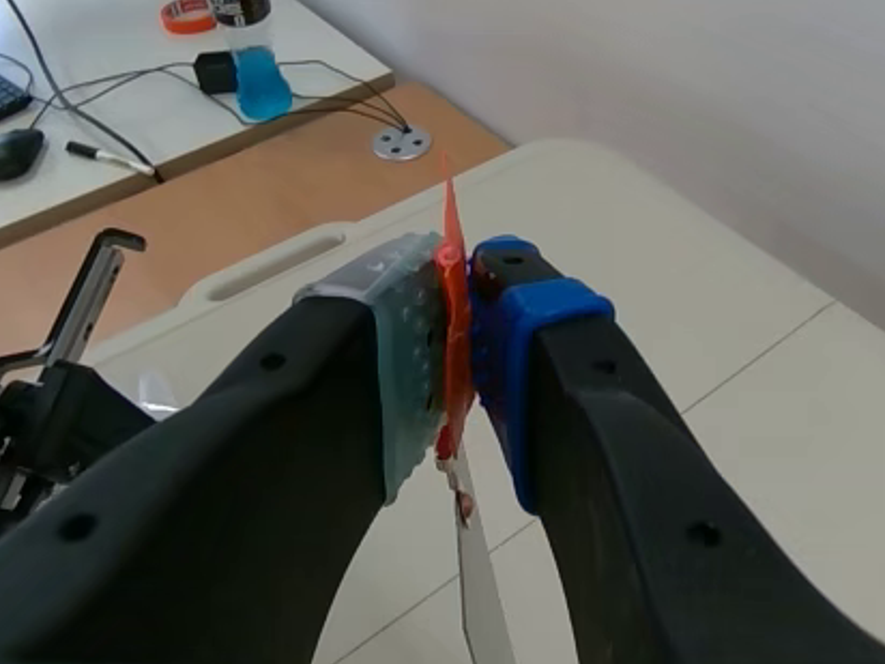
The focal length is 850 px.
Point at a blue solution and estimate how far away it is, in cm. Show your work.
Location: (263, 91)
Edges: (259, 49), (266, 119)
Size in pixels = √((266 - 259)² + (119 - 49)²) = 70 px
Actual size ≈ 9.0 cm
Depth = focal length · actual size / size in pixels = 850 · 9.0 / 70 = 109.3 cm
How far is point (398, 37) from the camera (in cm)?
117.2
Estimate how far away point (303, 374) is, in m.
0.088
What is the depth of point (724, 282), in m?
0.568
